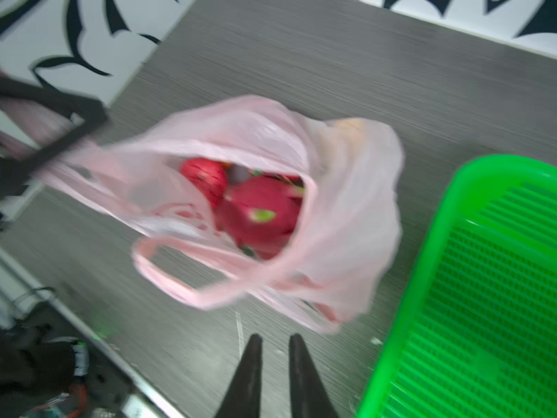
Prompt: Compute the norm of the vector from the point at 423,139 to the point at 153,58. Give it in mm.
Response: approximately 535 mm

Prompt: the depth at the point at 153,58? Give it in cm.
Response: approximately 48 cm

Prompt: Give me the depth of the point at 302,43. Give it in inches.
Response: approximately 18 in

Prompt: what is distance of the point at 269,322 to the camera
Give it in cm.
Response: approximately 31 cm

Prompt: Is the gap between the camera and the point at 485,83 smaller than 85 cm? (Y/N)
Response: Y

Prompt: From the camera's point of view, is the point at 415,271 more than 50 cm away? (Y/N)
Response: N

